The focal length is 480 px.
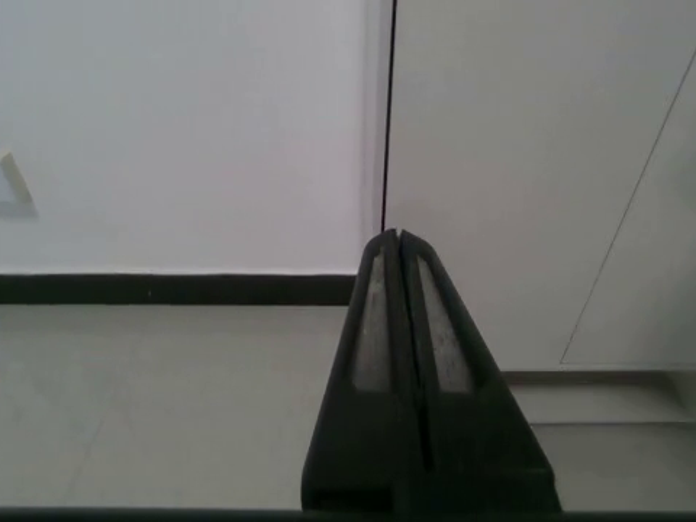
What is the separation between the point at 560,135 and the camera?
37.9 centimetres

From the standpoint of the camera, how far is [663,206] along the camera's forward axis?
0.420 meters

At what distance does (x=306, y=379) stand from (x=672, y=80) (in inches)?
21.93

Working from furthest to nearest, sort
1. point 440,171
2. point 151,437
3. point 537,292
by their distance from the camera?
1. point 151,437
2. point 537,292
3. point 440,171

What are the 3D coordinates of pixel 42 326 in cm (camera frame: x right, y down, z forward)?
(-48.9, 10.6, 75.0)

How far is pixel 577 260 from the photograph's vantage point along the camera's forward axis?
1.512 feet

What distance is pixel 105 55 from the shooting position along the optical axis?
1.878ft

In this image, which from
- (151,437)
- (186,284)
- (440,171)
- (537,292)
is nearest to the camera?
(440,171)

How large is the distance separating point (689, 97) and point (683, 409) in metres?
0.512

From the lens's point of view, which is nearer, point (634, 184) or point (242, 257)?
point (634, 184)

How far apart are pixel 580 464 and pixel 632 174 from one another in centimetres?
41.0

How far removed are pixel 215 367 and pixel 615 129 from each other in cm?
59.4

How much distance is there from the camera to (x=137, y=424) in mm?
637

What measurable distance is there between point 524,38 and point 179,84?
16.93 inches

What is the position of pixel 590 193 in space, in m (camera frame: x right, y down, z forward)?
(0.216, -0.060, 0.414)

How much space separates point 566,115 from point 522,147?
0.040m

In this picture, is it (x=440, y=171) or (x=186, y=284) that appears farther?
(x=186, y=284)

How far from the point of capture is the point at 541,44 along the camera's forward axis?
13.27 inches

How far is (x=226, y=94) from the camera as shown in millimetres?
598

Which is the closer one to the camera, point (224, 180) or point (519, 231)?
point (519, 231)

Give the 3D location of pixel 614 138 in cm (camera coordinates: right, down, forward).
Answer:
(21.9, -10.1, 38.2)

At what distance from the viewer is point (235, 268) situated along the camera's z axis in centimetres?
75.5

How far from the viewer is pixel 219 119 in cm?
61.6
